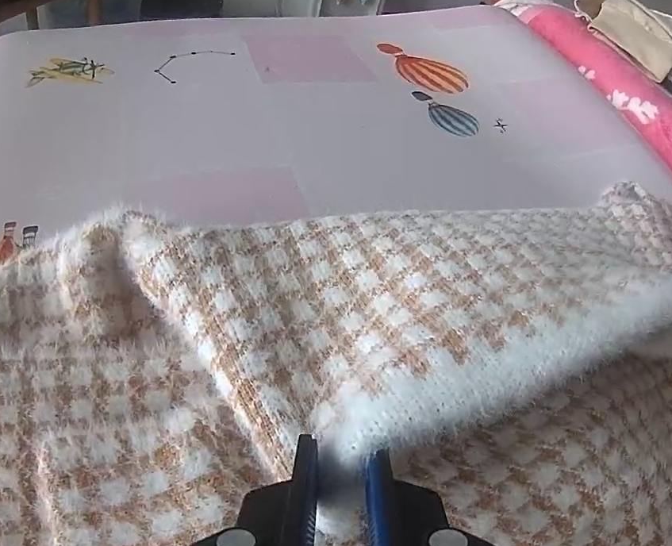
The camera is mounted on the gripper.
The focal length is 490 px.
distance camera to the point at column 286, row 110: 12.5 in
line length the point at column 463, row 347 to the point at column 286, row 110: 9.3 in
distance camera to the point at column 148, row 511: 4.5 in
proximity winner the point at column 463, row 347 vs the point at column 465, row 259: the point at column 463, row 347
Distance (the point at column 465, row 259, the point at column 439, row 525): 4.4 in
the point at column 51, row 417 z distance from camera: 4.9 in
the point at column 110, row 104/the point at column 439, row 525 farther from lens: the point at column 110, row 104
